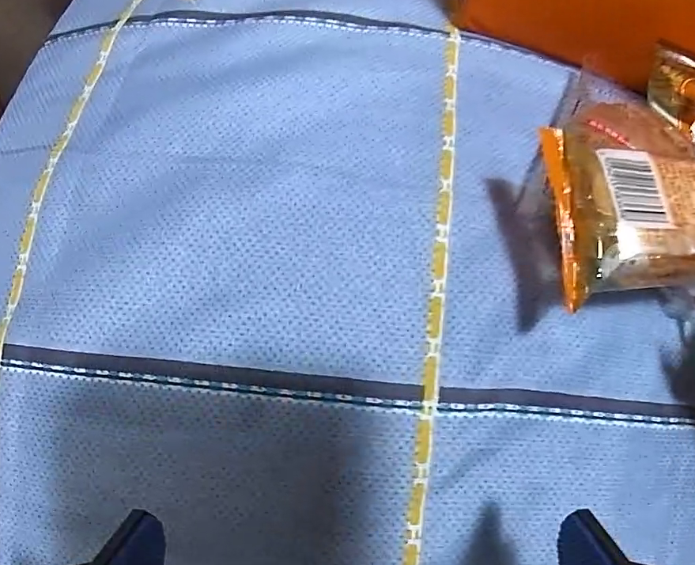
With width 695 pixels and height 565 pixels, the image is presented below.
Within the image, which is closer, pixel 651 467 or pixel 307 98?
pixel 651 467

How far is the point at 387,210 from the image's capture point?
174 mm

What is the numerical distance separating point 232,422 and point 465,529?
0.273ft

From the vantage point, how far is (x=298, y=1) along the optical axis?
20.8 cm

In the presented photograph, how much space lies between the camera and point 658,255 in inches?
5.03

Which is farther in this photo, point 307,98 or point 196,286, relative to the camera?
point 307,98

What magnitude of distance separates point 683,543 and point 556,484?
69mm

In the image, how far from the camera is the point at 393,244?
0.170 m

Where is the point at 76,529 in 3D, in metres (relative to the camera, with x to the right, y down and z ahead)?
(-0.095, 0.079, 0.133)

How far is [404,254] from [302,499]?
89mm

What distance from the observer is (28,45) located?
555mm

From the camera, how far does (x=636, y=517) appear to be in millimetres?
142

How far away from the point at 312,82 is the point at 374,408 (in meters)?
0.131

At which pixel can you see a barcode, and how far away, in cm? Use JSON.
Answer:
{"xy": [634, 186], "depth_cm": 12.8}

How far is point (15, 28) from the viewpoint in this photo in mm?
530

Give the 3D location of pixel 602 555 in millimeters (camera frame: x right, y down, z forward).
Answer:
(52, 52, 77)

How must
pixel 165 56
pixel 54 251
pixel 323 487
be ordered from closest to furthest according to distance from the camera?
1. pixel 323 487
2. pixel 54 251
3. pixel 165 56

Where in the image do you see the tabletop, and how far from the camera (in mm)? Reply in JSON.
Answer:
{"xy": [224, 240], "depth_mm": 167}

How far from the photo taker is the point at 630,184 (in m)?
0.128
